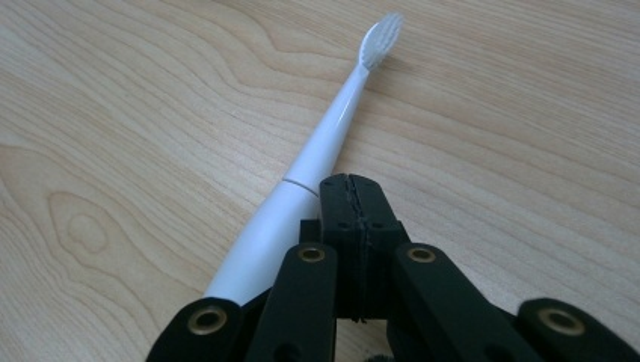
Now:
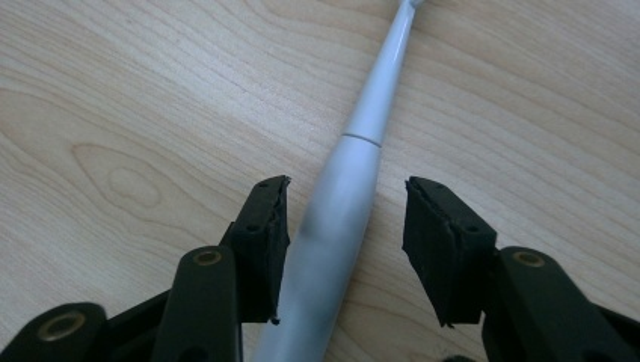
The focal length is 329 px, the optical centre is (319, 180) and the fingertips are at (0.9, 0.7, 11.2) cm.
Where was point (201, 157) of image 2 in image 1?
[153, 206]
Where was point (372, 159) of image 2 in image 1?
[304, 204]
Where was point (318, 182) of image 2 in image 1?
[245, 228]
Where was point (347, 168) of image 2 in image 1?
[276, 211]
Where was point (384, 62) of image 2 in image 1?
[330, 117]
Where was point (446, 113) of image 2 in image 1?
[400, 166]
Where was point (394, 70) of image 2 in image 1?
[341, 124]
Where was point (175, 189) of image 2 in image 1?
[122, 236]
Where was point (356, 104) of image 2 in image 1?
[299, 154]
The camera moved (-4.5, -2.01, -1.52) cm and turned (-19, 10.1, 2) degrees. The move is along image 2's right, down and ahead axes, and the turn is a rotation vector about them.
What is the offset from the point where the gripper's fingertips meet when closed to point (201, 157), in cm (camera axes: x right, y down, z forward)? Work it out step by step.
In image 1: (153, 206)
Lens distortion: small
Corrected for the turn = (153, 206) rotated by (19, -10.1, -2) degrees = (65, 99)
Disparity in x = 65 - 201 = -136 px
Pixels from centre = 65 - 319 = -254 px
Depth = (focal length * move right - pixels from centre * move ahead) / disparity = (329 * (-4.5) - (-254) * (-1.52)) / (-136) = (-1480.5 - 386.08) / (-136) = -1866.58 / (-136) = 13.7 cm
Right of the camera = (x - centre x) * depth / focal length = (201 - 319) * 13.7 / 329 = -4.9 cm
Down from the camera = (y - centre y) * depth / focal length = (157 - 180) * 13.7 / 329 = -1.0 cm
From the fingertips = (right, down, depth) - fingertips = (-4.9, -1.0, 13.7) - (0.9, 0.7, 11.2) = (-5.8, -1.7, 2.5) cm
Between the fingers? no
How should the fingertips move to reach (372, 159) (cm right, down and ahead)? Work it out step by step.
In image 1: (304, 204)
Lens distortion: small
Corrected for the turn = (304, 204) rotated by (19, -10.1, -2) degrees = (242, 93)
Disparity in x = 242 - 372 = -130 px
Pixels from centre = 242 - 319 = -77 px
Depth = (focal length * move right - pixels from centre * move ahead) / disparity = (329 * (-4.5) - (-77) * (-1.52)) / (-130) = (-1480.5 - 117.04) / (-130) = -1597.54 / (-130) = 12.3 cm
Right of the camera = (x - centre x) * depth / focal length = (372 - 319) * 12.3 / 329 = 2.0 cm
Down from the camera = (y - centre y) * depth / focal length = (159 - 180) * 12.3 / 329 = -0.8 cm
From the fingertips = (right, down, depth) - fingertips = (2.0, -0.8, 12.3) - (0.9, 0.7, 11.2) = (1.1, -1.5, 1.1) cm
Between the fingers? maybe
